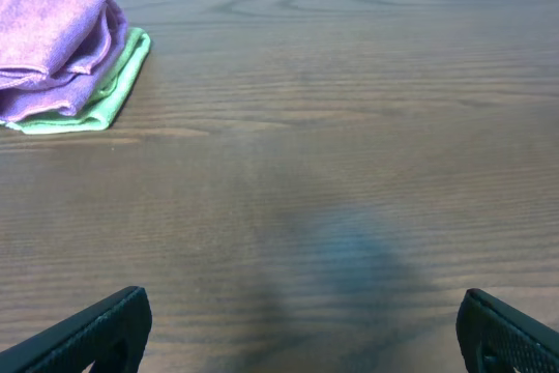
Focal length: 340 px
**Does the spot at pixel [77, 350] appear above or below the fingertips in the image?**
The spot at pixel [77, 350] appears below the fingertips in the image.

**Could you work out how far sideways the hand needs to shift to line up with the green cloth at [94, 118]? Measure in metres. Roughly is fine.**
0.19 metres left, roughly.

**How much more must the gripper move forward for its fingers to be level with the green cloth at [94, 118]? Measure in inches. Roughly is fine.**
Something like 9 inches.

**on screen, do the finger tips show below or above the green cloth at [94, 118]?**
The finger tips appear below the green cloth at [94, 118] in the camera image.

